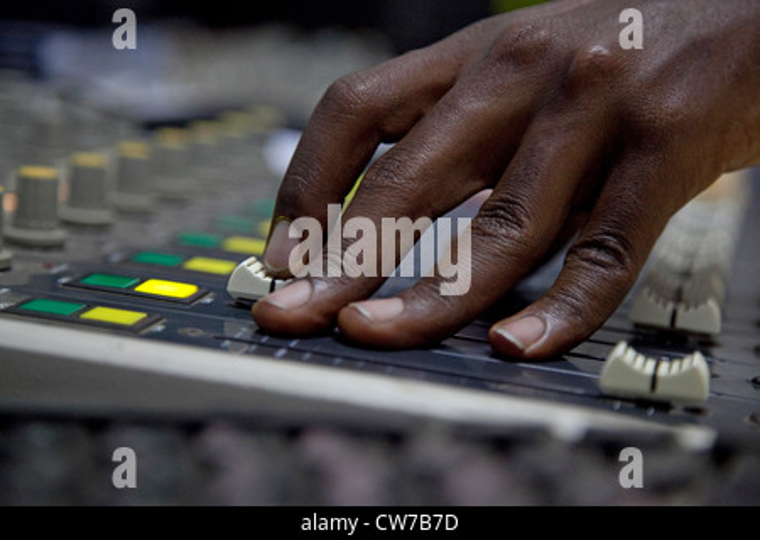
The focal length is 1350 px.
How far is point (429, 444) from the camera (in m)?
0.24
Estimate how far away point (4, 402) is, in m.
0.24
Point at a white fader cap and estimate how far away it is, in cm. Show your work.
Position in the image: (656, 377)
Edge pixels: (602, 370), (708, 383)
Apparent size = sqrt((708 - 602)^2 + (383 - 370)^2) = 107 px
Physical size: about 1.9 cm
Distance = focal length * physical size / apparent size = 1350 * 1.9 / 107 = 24.0 cm
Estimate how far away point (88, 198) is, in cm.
34.8
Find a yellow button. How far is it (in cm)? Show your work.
Position in the image: (114, 316)
Edge pixels: (81, 314), (146, 316)
Apparent size = sqrt((146 - 81)^2 + (316 - 314)^2) = 65 px
Physical size: about 1.2 cm
Distance = focal length * physical size / apparent size = 1350 * 1.2 / 65 = 24.9 cm
